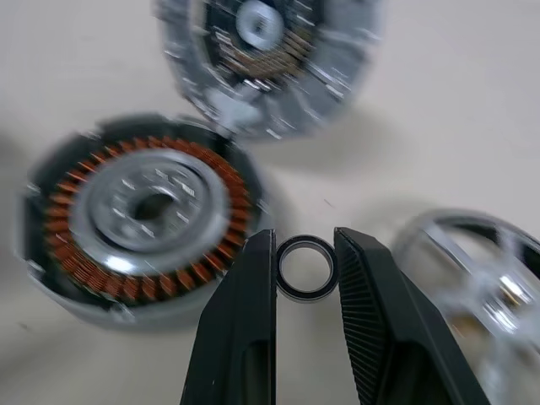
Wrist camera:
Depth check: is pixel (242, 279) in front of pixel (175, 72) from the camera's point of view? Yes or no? yes
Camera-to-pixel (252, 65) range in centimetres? 12.8 cm
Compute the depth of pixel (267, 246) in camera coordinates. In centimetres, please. 8.4 cm
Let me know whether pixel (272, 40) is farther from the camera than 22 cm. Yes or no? no
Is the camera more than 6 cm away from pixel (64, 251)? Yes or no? yes
